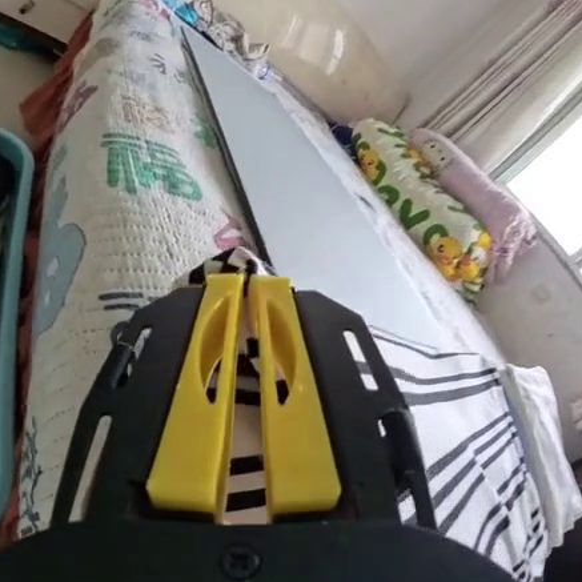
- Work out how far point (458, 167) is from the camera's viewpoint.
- about 2050mm
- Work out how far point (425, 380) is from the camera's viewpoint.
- about 476mm
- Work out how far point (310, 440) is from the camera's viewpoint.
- about 73mm
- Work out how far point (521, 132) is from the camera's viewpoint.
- about 2293mm
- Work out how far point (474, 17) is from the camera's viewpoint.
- about 2468mm
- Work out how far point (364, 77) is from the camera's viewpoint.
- about 2662mm
